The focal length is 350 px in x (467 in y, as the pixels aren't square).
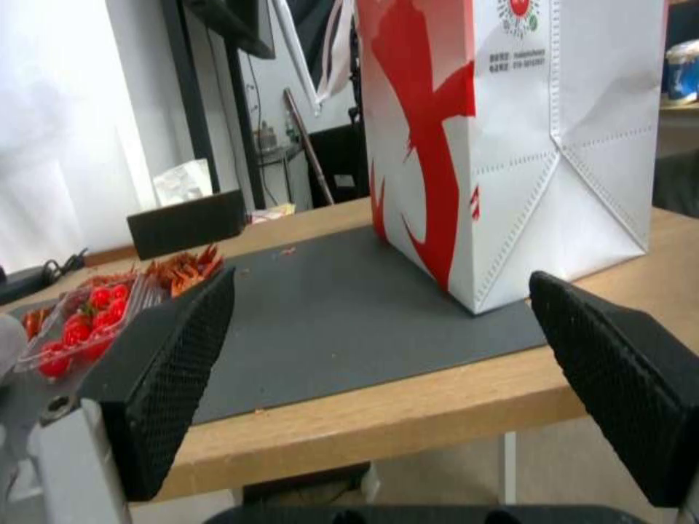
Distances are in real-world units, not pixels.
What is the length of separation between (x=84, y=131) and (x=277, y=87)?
2052 millimetres

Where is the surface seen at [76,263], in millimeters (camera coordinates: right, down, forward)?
(-643, 5, 821)

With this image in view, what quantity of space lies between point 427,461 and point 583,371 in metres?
1.25

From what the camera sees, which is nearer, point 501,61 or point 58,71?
point 501,61

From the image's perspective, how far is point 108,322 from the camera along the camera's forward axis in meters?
0.43

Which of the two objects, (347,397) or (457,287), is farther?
(457,287)

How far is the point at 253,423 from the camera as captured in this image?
248 mm

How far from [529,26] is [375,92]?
0.646 ft

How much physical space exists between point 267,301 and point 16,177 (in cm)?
82.8

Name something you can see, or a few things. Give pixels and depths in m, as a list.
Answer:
- bag (510, 145): 0.283 m
- tomato tray (81, 319): 0.427 m
- mat (349, 313): 0.358 m

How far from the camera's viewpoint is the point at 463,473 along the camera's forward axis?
1.15 metres

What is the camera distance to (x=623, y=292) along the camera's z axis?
288mm

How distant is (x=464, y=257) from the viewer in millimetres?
305

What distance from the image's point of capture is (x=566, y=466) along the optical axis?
3.624 ft

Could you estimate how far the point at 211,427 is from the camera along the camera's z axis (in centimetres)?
25.3

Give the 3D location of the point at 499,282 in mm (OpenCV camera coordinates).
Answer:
(127, 14, 301)

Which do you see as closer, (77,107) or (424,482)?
(77,107)

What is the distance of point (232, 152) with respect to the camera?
1333 millimetres
